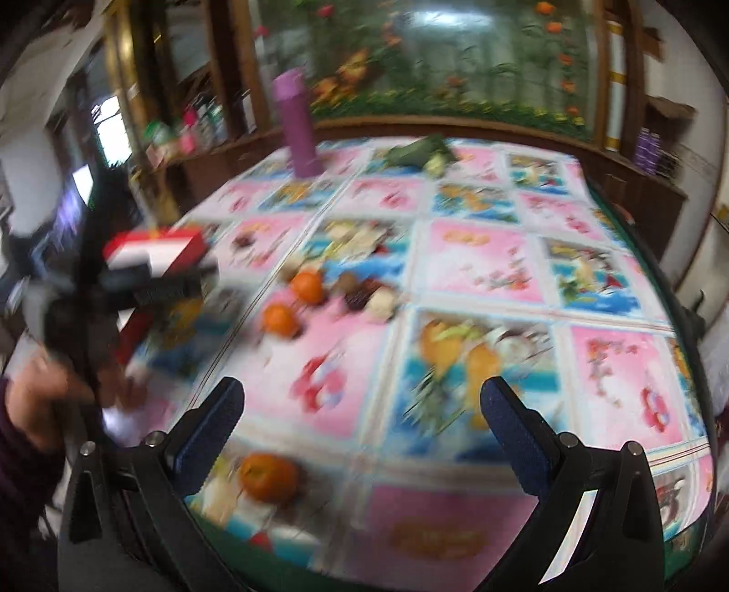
Input: From where this photo was taken, how far away is the spot at pixel x=391, y=254, in millimetres? Tell me briefly.
Output: About 299 mm from the camera.
Input: Tell me the distance from the camera to the spot at pixel x=475, y=168. Answer in millimetres. Tell me briefly.
Output: The spot at pixel x=475, y=168 sits about 475 mm away.
Input: Depth ordering question: the spot at pixel x=537, y=221 in front of the spot at pixel x=503, y=324 relative to the camera?
Output: no
Input: Which is the far one, the spot at pixel x=449, y=432 or the spot at pixel x=316, y=120? Tell me briefly.
Output: The farther one is the spot at pixel x=316, y=120.
Input: How far into the scene is the spot at pixel x=379, y=488, counting from the camera, in millimetres? Tell me briefly.
Output: About 137 mm from the camera.
Input: What's the as-the-crow-flies distance from the spot at pixel x=503, y=324 to the spot at pixel x=537, y=221, in millimetres? Tell me briefly.
Output: About 217 mm.
